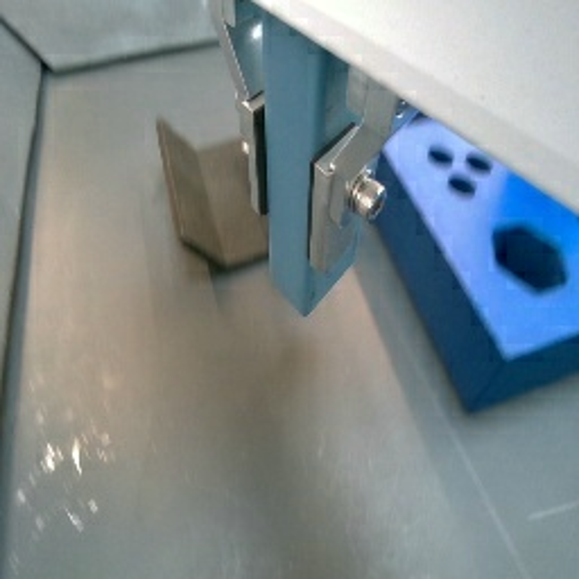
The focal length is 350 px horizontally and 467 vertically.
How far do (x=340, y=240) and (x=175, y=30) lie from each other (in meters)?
0.414

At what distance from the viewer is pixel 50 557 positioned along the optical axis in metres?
0.176

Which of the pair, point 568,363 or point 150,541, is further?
point 568,363

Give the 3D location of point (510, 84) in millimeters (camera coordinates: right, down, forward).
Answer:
(38, -26, 59)

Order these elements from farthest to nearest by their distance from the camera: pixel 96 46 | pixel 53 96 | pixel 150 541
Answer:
pixel 96 46, pixel 53 96, pixel 150 541

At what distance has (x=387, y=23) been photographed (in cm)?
6.9

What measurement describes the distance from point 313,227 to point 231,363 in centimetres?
11.9

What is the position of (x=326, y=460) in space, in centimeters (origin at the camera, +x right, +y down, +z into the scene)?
(2.5, 7.3, 20.0)

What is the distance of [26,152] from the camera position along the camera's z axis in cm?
32.9

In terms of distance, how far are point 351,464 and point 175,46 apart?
1.424 feet

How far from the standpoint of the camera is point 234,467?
0.650ft

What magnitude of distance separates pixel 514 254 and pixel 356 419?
0.446ft

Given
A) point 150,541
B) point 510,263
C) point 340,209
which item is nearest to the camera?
point 340,209

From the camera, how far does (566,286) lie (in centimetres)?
19.6

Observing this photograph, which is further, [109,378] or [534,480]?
[109,378]

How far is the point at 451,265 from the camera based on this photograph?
0.205 metres

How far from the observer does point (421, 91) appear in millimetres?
67

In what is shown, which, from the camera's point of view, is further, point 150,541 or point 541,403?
point 541,403

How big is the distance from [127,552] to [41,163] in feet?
0.954

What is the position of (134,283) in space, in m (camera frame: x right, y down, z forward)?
(-0.111, -0.003, 0.263)

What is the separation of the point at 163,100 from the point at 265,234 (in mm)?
208

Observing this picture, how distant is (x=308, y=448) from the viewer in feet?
0.667

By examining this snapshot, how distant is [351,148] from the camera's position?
0.115m
